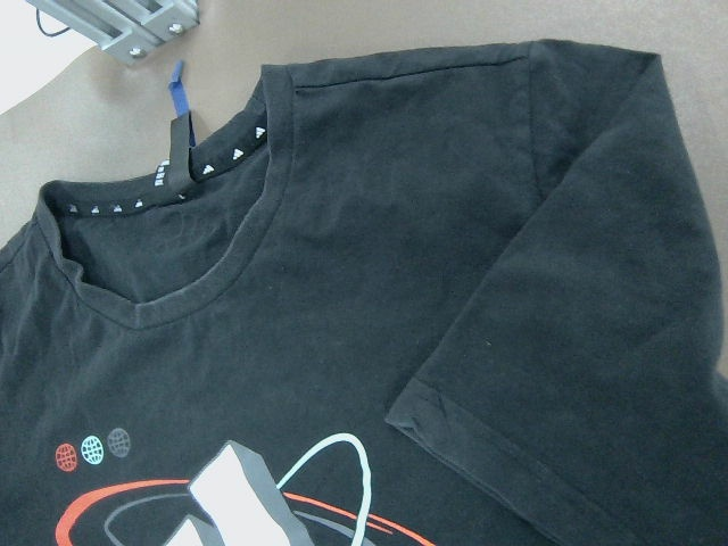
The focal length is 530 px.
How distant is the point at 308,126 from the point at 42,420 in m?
0.26

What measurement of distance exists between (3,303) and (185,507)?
20.1 centimetres

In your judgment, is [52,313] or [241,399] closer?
[241,399]

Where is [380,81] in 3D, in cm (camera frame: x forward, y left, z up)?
(27.1, -0.8, 9.8)

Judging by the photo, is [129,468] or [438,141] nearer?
[438,141]

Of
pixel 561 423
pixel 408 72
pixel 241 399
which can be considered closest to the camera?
pixel 561 423

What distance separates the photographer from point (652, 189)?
0.21 meters

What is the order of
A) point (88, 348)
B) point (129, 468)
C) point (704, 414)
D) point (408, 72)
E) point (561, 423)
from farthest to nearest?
point (88, 348) > point (129, 468) > point (408, 72) > point (561, 423) > point (704, 414)

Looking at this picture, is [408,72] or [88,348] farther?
[88,348]

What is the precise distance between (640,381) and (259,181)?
8.36 inches

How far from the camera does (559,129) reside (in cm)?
23.5

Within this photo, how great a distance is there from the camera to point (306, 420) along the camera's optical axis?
271 mm

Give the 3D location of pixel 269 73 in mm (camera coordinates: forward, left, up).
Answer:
(290, 53, 109)

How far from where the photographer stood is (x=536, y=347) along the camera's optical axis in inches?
8.55

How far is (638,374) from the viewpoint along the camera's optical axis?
0.638ft

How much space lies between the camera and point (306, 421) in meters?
0.27

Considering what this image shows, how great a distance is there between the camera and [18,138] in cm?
39.1

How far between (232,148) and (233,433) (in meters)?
0.16

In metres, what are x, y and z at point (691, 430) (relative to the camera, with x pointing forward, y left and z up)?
(0.185, -0.115, -0.056)

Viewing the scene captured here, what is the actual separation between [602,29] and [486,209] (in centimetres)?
9.7

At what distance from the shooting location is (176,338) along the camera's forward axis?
0.31m

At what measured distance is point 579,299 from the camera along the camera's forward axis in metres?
0.21

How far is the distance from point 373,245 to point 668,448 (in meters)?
0.15
